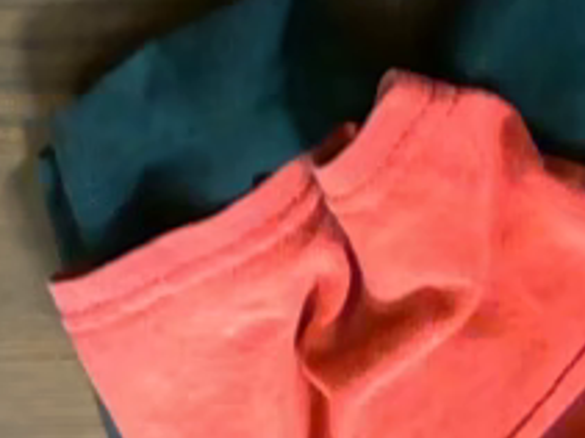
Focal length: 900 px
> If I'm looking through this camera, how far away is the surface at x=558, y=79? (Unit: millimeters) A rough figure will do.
211
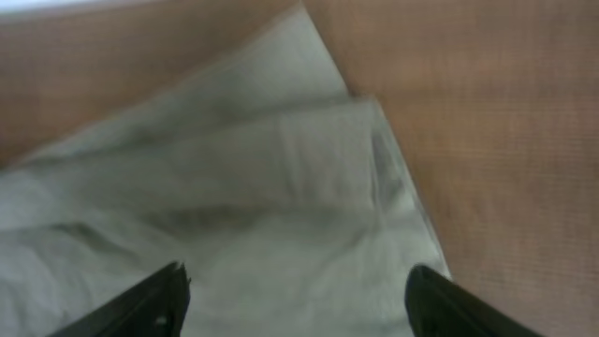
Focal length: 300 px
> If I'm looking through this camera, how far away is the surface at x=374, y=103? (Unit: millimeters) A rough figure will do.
204
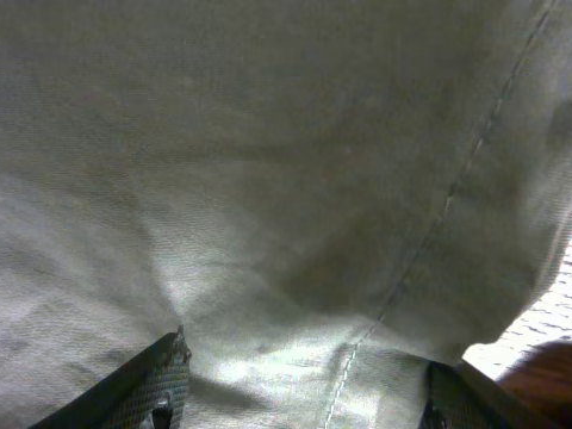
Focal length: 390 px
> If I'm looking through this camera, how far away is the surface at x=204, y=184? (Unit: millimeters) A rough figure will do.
89
